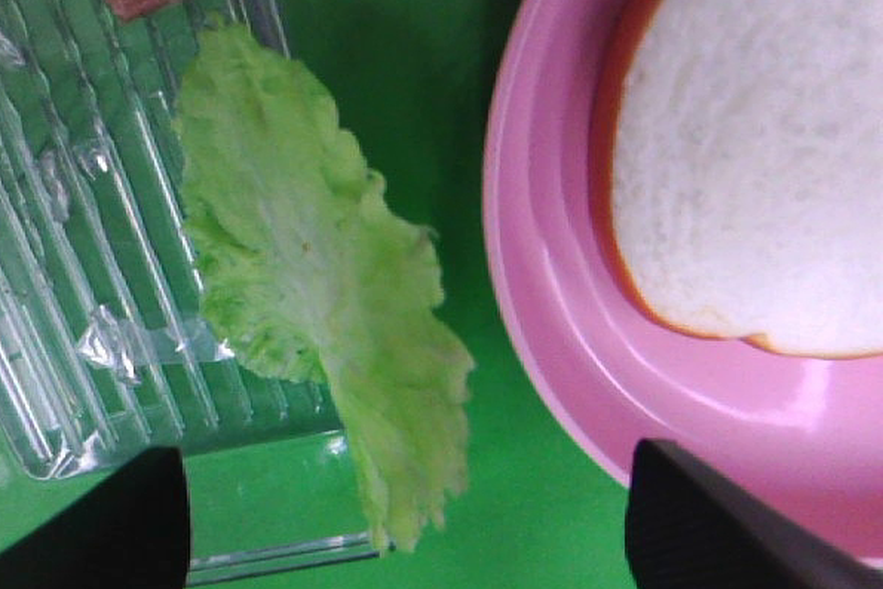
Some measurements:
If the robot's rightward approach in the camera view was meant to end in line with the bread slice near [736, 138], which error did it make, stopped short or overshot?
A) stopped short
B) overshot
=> A)
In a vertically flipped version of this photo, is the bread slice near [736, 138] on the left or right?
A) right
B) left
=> A)
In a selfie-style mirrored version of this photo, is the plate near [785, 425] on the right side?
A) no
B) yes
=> A)
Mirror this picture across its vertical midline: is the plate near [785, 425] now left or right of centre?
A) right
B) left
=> B)
